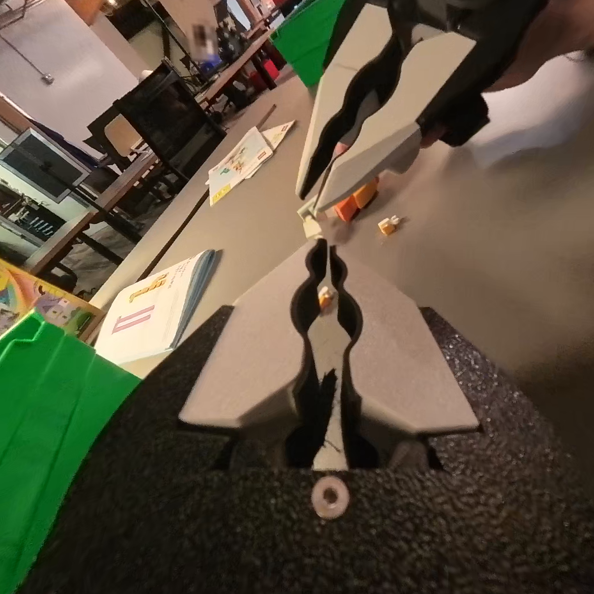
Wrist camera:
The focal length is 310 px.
Input: 8.7 centimeters — is the spot at [305, 167] closer than that to the camera? Return JSON.
Output: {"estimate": false}
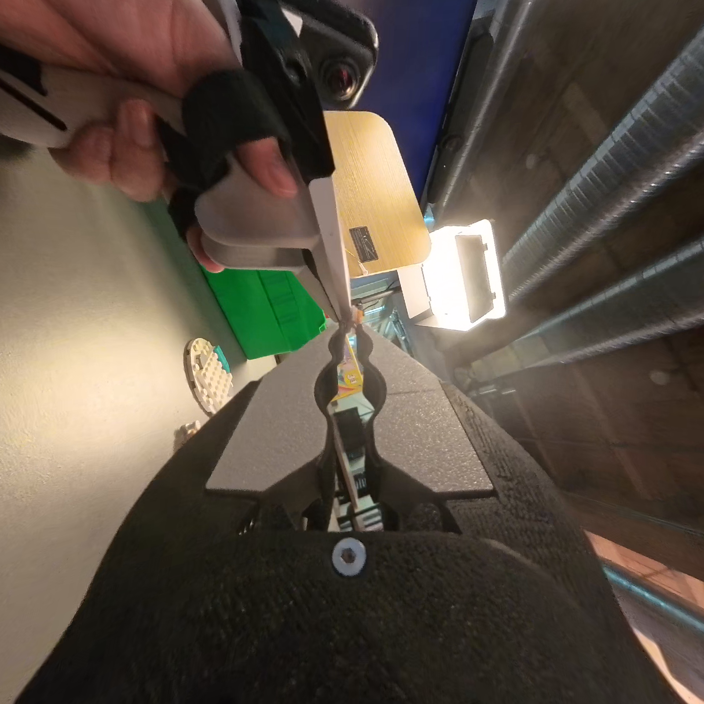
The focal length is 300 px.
Input: 400 centimeters — is the spot at [659, 216] closer than that to the camera? Return JSON.
Output: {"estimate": true}
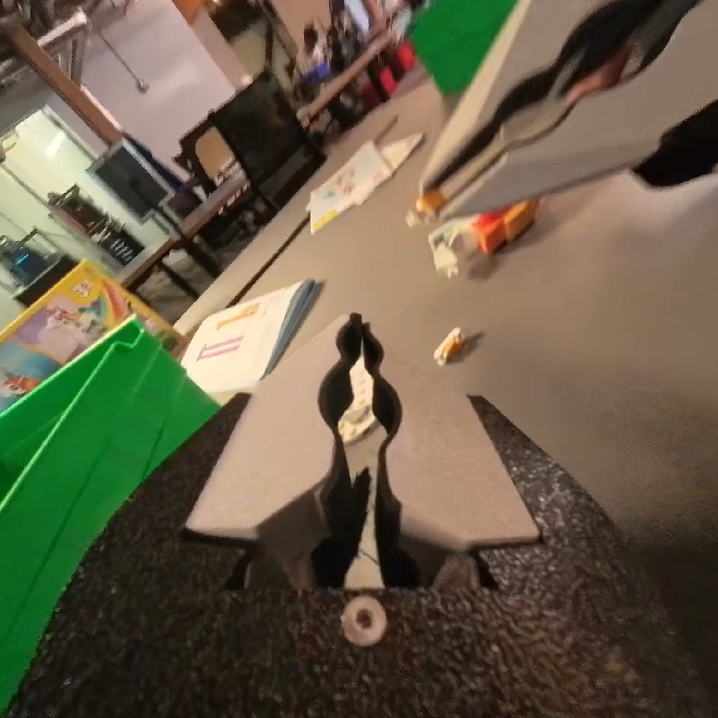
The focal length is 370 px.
Input: 93 centimeters — is the spot at [66, 291] closer than that to the camera? Return JSON.
Output: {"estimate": true}
